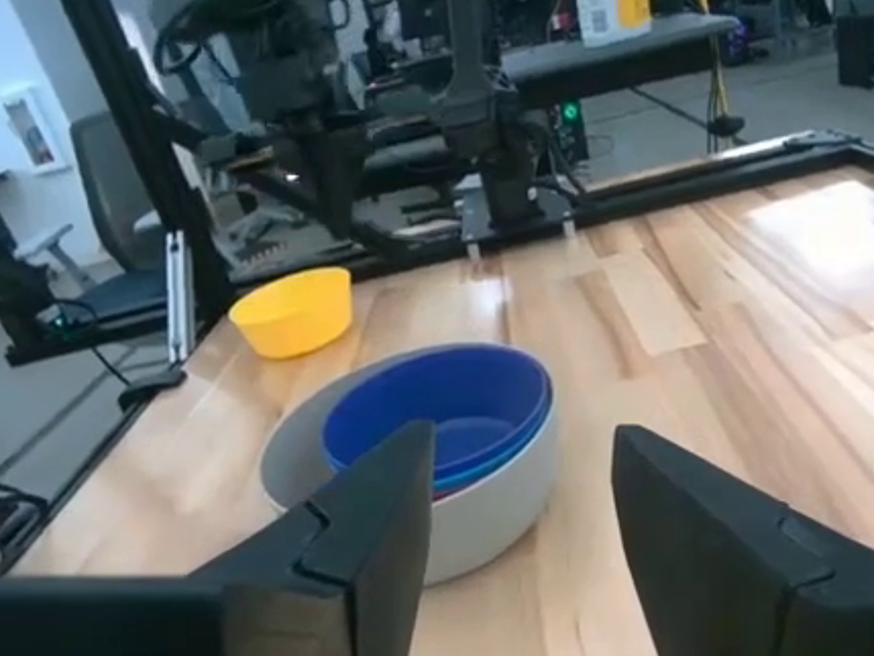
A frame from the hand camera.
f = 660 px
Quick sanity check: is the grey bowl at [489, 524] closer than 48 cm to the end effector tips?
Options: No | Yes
Yes
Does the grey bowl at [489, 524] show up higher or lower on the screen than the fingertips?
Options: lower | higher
lower
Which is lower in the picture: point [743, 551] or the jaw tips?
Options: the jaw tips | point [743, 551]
point [743, 551]
